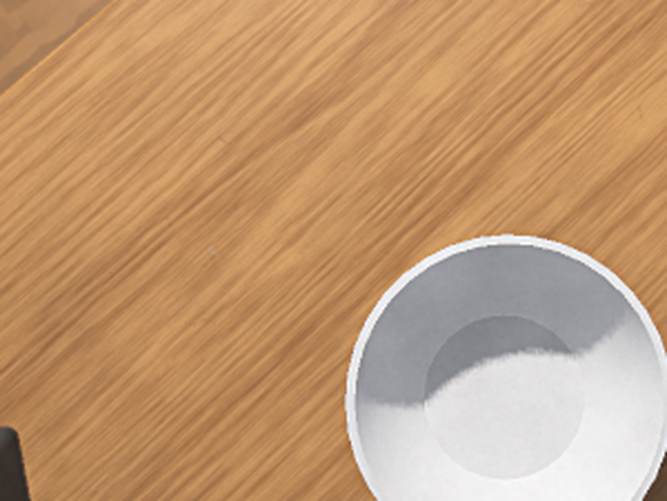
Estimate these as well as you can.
How far into the scene is the spot at x=143, y=357, counting from the camera?
0.405 metres

Judge whether the spot at x=614, y=154 lies more than 0.5 metres away from the camera.
no

Range to the bowl near x=510, y=401?
0.387 metres

Is the spot at x=290, y=41 less than 1 metre from the camera?
yes

Along the viewing direction, how far away is the spot at x=314, y=321?
0.401 metres

Give me the direct distance from the bowl near x=510, y=401 to the spot at x=614, y=154.
0.103 metres

